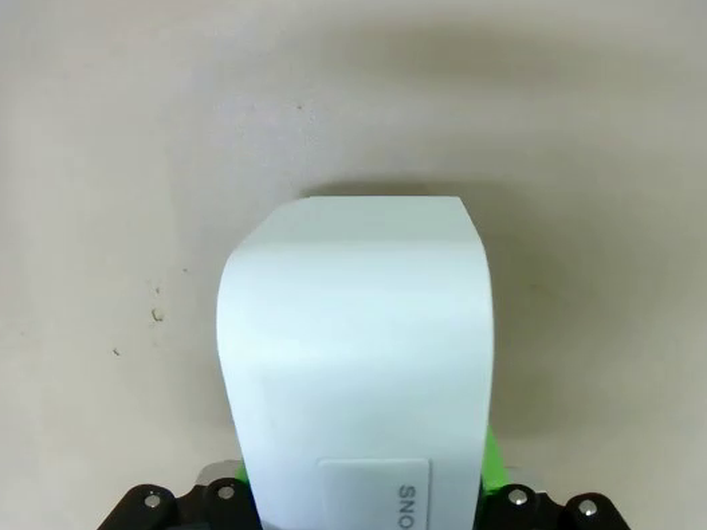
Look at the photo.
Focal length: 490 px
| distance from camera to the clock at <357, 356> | 8cm |
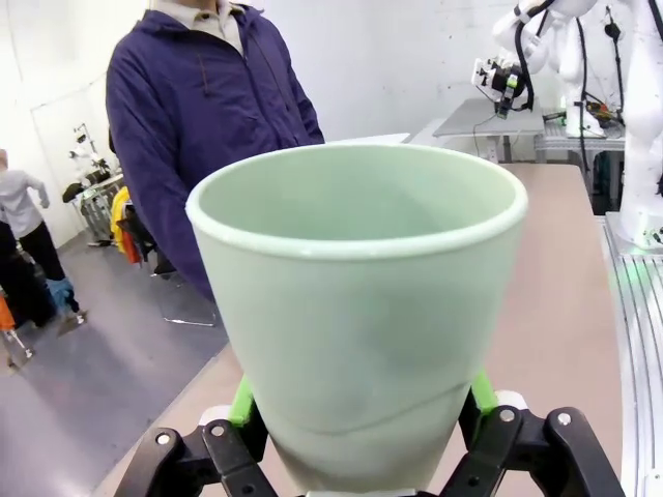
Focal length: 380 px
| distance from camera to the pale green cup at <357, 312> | 7cm |
